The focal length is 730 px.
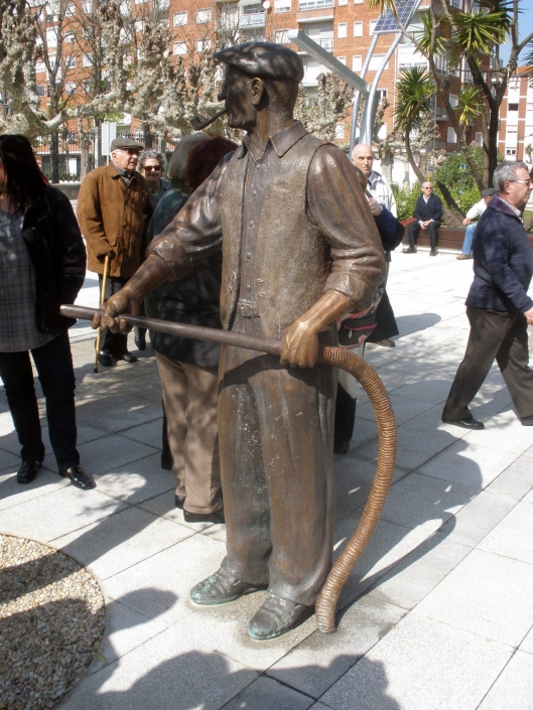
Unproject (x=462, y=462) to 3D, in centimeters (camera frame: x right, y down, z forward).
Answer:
(123, 68, 460)

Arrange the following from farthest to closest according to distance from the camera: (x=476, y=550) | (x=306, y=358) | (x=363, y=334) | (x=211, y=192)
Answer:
(x=363, y=334) → (x=476, y=550) → (x=211, y=192) → (x=306, y=358)

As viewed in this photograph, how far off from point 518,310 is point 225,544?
272 cm

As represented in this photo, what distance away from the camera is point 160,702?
2.43 m

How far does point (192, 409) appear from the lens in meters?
3.65

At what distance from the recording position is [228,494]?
2.93 metres

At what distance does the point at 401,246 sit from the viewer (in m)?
17.0

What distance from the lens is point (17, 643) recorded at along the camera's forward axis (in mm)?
2771

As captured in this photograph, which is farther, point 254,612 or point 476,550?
point 476,550

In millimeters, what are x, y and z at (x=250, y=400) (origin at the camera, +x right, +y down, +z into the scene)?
(-61, 171, 2775)

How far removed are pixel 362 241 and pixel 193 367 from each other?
53.4 inches

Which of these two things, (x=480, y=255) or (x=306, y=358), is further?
(x=480, y=255)

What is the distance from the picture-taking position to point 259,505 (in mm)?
2914

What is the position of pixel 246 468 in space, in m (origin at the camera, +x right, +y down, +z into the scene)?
(-0.08, 0.44, 2.87)

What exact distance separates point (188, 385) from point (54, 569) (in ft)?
3.50

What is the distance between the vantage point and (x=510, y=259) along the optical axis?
16.3 ft

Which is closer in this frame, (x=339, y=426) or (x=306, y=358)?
(x=306, y=358)

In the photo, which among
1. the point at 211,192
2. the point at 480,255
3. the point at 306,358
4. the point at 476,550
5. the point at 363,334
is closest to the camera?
the point at 306,358

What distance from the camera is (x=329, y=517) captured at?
2.82m

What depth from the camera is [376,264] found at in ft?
8.35

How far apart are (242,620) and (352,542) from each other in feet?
1.76

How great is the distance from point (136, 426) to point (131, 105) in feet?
66.6

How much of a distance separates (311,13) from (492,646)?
54.5 m
